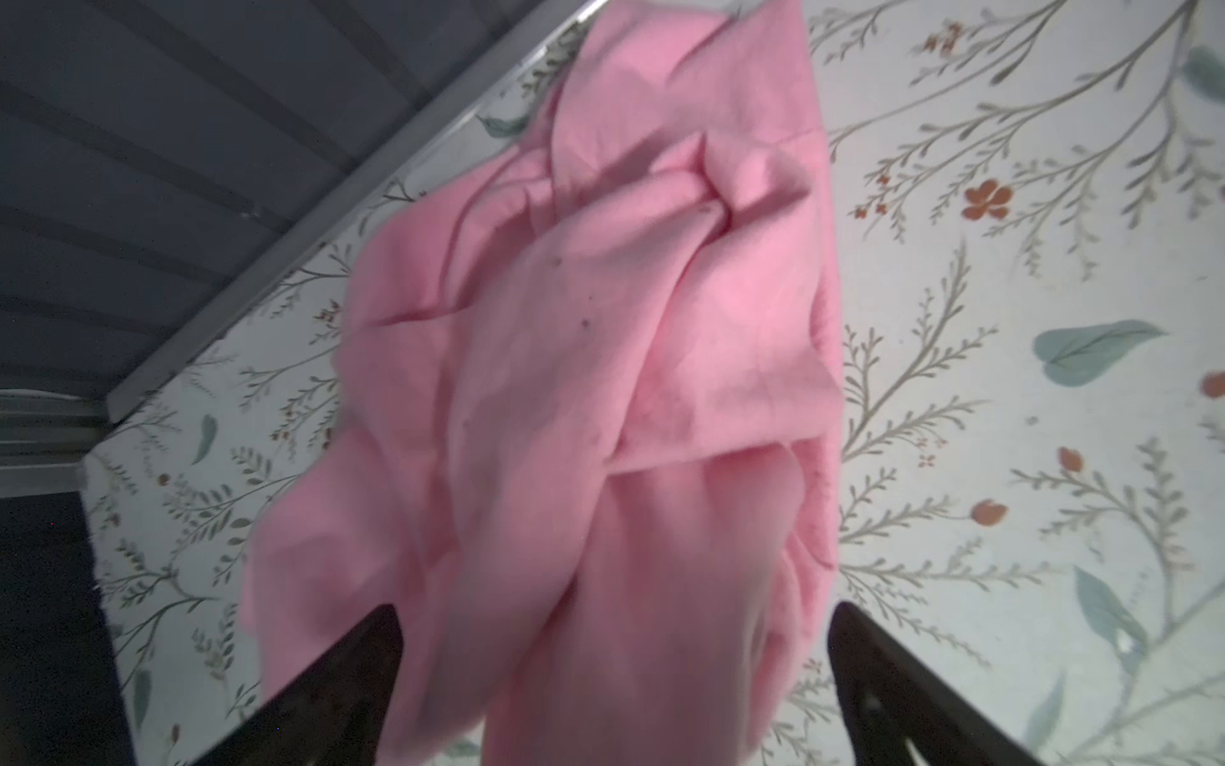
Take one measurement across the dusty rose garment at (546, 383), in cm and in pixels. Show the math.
Real span ≈ 14.4 cm
Opposite edges: (342, 383), (839, 383)
Span in the image = 839 − 342 = 497 px
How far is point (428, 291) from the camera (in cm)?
17.2
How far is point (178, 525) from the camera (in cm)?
23.8
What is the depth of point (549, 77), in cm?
19.9
